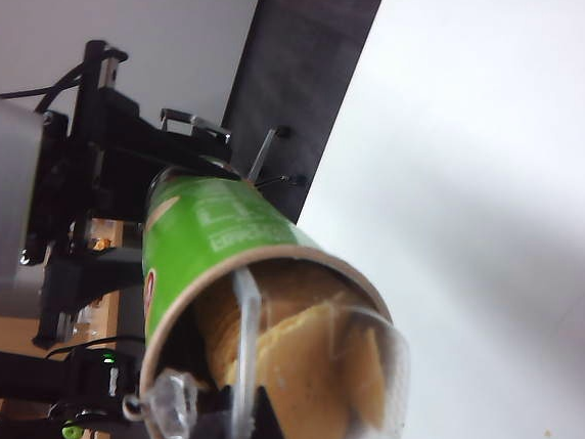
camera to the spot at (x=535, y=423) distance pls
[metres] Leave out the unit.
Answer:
0.256
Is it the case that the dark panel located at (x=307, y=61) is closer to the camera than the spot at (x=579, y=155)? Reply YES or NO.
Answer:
NO
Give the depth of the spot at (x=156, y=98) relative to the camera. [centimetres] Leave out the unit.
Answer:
276.7
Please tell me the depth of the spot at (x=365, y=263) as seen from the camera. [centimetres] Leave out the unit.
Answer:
42.8
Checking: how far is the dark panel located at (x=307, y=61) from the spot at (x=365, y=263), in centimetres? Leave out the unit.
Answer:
206.8
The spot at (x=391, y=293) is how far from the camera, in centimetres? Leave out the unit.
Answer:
38.7
